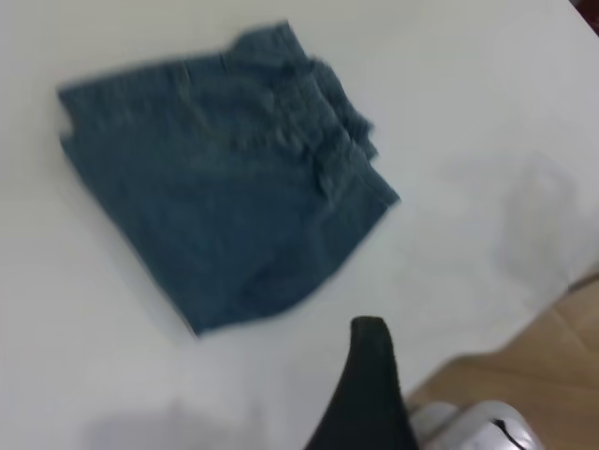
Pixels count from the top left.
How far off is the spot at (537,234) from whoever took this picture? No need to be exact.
About 68 cm.
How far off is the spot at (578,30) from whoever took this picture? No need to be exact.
About 77 cm.
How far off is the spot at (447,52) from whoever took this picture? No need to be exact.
About 69 cm.
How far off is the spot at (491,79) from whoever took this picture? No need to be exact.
About 71 cm.
